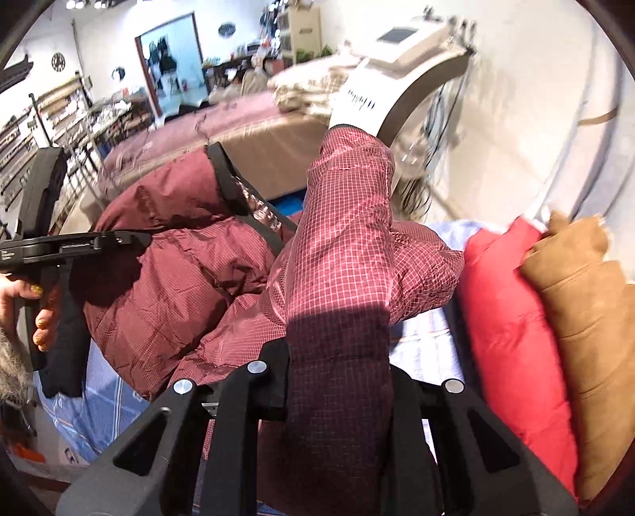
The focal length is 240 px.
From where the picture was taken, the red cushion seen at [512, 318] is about 22 cm away.
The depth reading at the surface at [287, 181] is 126 cm.
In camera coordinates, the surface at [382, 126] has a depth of 65 cm.
